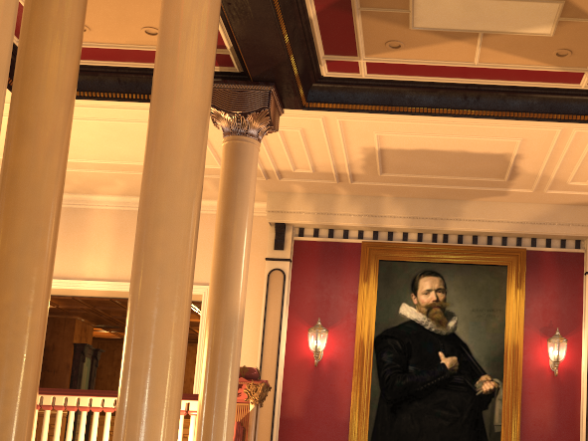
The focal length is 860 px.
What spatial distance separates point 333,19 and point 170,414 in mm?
4351

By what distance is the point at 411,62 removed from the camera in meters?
8.62

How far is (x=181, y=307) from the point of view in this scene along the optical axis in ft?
16.8

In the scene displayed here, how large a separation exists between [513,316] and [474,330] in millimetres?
639

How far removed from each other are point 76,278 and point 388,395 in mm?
5195

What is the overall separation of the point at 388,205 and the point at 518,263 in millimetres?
2185

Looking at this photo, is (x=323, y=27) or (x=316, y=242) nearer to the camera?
(x=323, y=27)

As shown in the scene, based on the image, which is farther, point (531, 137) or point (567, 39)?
point (531, 137)

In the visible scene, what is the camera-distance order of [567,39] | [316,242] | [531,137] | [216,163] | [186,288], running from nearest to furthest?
[186,288], [567,39], [531,137], [216,163], [316,242]

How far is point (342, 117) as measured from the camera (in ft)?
34.2

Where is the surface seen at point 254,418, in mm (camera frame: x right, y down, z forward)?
(-400, 2108, 9231)

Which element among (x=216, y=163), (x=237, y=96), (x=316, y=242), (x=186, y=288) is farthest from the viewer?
(x=316, y=242)

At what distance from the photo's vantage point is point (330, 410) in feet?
41.8

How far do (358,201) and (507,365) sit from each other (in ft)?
11.0

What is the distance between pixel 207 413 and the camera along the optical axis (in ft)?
26.4

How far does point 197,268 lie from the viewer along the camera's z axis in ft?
45.5

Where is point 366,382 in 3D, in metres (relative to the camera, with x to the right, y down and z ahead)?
(1.10, 2.40, 12.72)

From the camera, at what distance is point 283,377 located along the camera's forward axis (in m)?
13.0

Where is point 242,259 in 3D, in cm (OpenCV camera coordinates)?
(-48, 38, 847)

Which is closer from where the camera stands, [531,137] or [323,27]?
[323,27]

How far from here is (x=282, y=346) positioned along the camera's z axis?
13.0 meters

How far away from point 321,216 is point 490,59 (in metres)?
5.22

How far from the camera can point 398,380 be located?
500 inches
